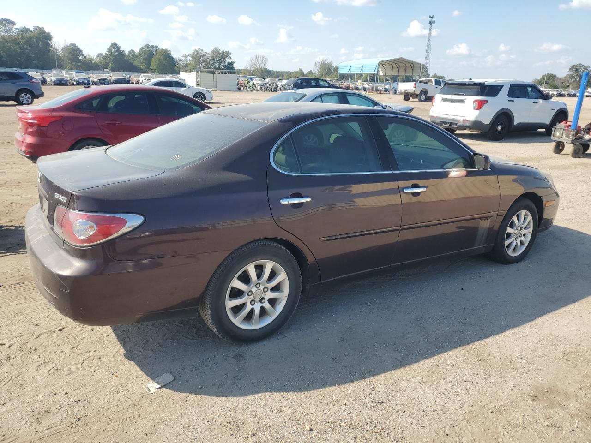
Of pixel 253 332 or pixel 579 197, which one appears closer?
pixel 253 332

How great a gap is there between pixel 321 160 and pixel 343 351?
4.65 ft

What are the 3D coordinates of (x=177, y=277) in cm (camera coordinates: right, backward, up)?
(-73, -284, -34)

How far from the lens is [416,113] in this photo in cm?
2506

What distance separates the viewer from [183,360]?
3.11m

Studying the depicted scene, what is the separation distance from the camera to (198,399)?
2740 millimetres

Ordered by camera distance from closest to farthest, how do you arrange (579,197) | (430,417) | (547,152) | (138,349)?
(430,417)
(138,349)
(579,197)
(547,152)

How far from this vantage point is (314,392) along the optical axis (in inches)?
111

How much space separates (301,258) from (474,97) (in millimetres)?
12051

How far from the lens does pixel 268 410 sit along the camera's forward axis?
267 cm

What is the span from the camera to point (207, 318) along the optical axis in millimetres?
3080

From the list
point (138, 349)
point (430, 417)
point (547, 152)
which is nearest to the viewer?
point (430, 417)

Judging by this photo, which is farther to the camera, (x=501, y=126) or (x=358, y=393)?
(x=501, y=126)

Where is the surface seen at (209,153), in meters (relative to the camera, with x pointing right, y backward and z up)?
(-0.59, -3.19, 0.47)

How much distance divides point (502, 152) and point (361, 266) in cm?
1008

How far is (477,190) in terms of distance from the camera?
14.2ft

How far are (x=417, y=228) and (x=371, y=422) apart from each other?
1.84 metres

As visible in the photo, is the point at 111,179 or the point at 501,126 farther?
the point at 501,126

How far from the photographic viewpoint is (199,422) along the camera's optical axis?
2547 mm

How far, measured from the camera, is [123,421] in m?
2.55

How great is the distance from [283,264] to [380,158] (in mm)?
1274

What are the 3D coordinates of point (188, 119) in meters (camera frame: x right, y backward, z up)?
(-0.95, -4.08, 0.91)

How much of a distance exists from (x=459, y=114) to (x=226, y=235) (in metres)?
12.6
